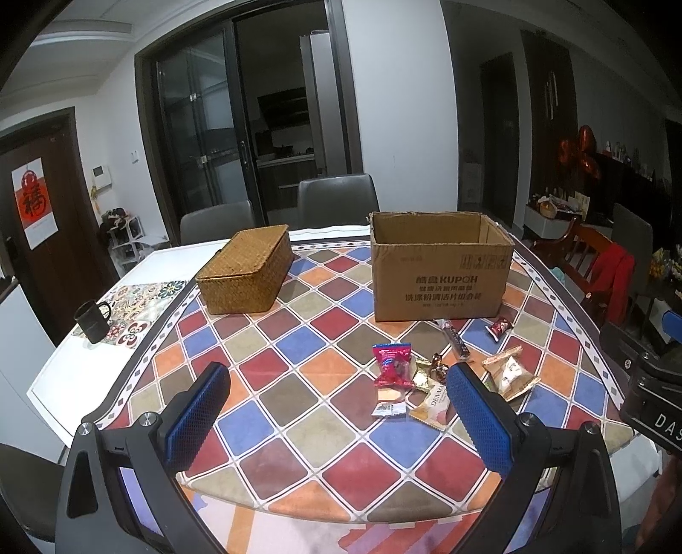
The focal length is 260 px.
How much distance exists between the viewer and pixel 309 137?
3267mm

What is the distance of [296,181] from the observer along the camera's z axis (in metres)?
3.393

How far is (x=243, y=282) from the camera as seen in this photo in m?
0.483

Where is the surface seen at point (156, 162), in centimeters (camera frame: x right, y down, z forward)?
(-137.6, -96.7, 145.7)

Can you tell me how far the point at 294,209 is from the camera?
3.415 metres

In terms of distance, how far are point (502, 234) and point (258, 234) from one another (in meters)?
0.557

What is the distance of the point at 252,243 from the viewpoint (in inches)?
23.64

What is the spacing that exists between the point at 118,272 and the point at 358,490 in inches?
100.99

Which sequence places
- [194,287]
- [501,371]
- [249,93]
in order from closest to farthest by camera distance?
1. [501,371]
2. [194,287]
3. [249,93]

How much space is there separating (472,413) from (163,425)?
0.106 meters

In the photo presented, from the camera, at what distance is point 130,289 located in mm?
712

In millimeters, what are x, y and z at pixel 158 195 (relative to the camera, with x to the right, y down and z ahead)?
(-1398, -732, 1595)

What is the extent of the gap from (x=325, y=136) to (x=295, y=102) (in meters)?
2.144

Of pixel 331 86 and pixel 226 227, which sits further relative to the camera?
pixel 331 86

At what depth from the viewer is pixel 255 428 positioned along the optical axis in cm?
30.6

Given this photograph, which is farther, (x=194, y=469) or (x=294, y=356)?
(x=294, y=356)

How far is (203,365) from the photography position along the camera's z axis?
40.8 cm
